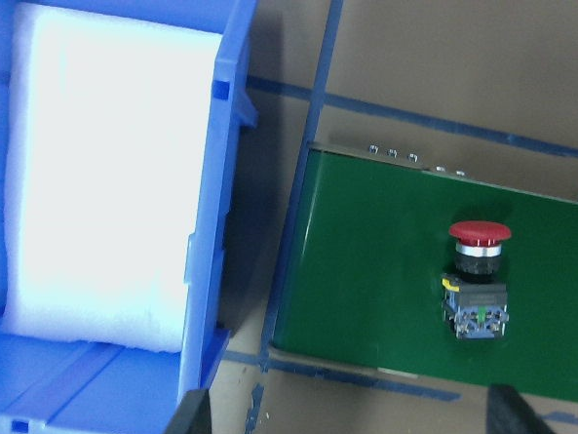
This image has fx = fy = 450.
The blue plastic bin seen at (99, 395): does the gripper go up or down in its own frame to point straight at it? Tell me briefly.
It's down in the gripper's frame.
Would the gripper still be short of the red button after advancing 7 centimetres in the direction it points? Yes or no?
Yes.
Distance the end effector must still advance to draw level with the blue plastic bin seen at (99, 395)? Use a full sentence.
The along-axis distance from the fingertips to the blue plastic bin works out to 14 centimetres.
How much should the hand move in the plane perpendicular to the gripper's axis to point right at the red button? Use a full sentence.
In the plane at right angles to the fingers, the tool must move to align with the red button by 10 centimetres right and 4 centimetres up.
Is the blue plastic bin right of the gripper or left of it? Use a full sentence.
Relative to the end effector, the blue plastic bin falls on the left.
